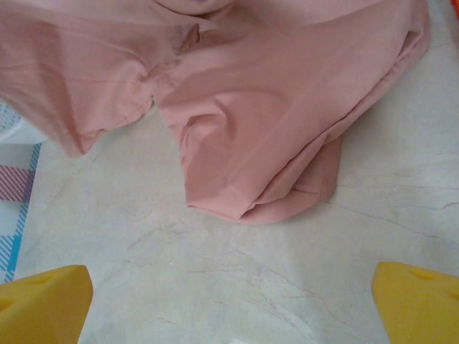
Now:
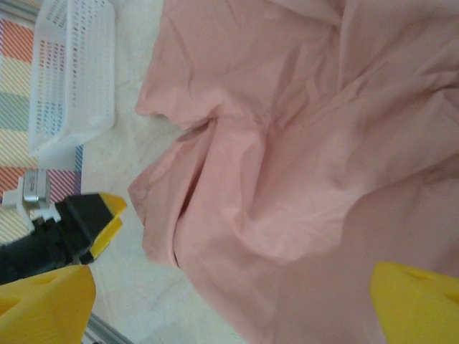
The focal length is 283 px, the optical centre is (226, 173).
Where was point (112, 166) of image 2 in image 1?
[68, 164]
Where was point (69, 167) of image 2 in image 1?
[24, 165]
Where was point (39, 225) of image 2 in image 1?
moved
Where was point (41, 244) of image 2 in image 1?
moved
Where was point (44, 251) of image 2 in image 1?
moved
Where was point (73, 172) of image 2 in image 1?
[27, 171]
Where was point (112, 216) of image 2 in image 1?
moved
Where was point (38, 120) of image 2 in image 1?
out of view
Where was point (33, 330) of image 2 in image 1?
on the gripper
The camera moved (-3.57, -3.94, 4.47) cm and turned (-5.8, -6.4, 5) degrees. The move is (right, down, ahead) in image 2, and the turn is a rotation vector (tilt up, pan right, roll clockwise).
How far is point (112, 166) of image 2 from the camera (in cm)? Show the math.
In image 1: (68, 164)
Lens distortion: small
Without the rotation = (68, 164) rotated by (5.8, 6.4, -5) degrees = (105, 148)
Shift in y = 148 - 166 = -18 px
Pixels from centre = 148 - 173 = -25 px
Depth = (focal length × move down - pixels from centre × move ahead) / shift = (283 × (-3.94) - (-25) × 4.47) / (-18) = (-1115.02 - (-111.75)) / (-18) = -1003.27 / (-18) = 55.7 cm
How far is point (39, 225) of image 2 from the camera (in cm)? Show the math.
In image 1: it moved, so can't triangulate
Depth by eye ≈ 30.0 cm
